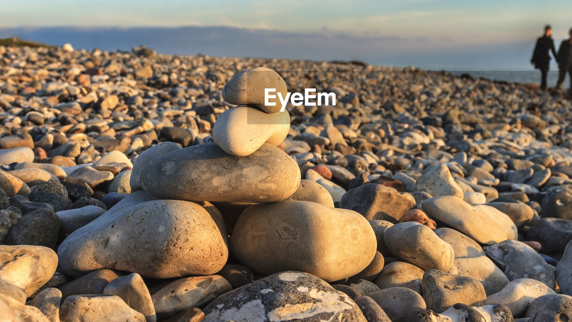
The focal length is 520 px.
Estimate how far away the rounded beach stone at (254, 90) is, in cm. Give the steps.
Edges: (222, 90), (287, 90)
Actual size ≈ 34.6 cm
Size in pixels = 287 - 222 = 65 px
Depth = focal length · actual size / size in pixels = 520 · 34.6 / 65 = 276.8 cm
